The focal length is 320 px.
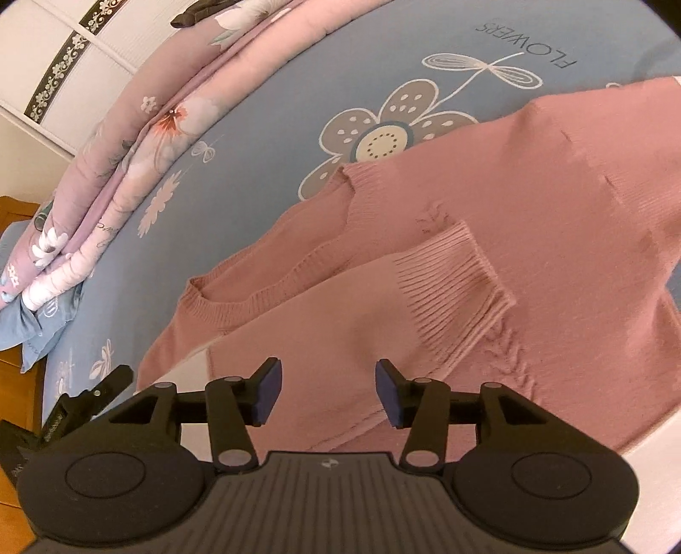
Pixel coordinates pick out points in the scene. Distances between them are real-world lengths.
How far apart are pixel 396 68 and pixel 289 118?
0.158m

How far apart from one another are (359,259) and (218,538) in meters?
0.202

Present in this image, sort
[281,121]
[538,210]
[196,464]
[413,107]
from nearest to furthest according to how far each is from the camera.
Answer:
[196,464]
[538,210]
[413,107]
[281,121]

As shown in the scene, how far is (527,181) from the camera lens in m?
0.172

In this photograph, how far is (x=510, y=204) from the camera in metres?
0.176

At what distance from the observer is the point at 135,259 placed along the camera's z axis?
509 millimetres

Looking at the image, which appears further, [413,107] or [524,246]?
[413,107]

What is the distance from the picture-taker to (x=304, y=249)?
0.258m

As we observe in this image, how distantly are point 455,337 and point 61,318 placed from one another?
1036 mm

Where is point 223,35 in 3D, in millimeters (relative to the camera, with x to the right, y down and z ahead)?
(-204, -477, 416)

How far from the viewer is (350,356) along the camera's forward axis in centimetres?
20.2

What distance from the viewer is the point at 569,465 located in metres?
0.048

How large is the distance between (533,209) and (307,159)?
0.237m

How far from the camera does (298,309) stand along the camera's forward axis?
229mm

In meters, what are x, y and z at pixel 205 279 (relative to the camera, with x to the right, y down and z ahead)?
(-0.133, -0.015, 0.311)

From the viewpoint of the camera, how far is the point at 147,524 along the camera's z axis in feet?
0.120

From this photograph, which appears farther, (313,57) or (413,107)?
(313,57)

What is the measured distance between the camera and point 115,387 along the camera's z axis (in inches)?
8.21

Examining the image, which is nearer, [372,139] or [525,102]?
[525,102]

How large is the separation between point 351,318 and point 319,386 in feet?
0.164

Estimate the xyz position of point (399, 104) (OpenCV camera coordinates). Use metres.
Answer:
(0.067, -0.193, 0.278)

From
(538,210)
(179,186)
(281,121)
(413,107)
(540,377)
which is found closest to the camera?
(540,377)

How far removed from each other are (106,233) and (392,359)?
790mm
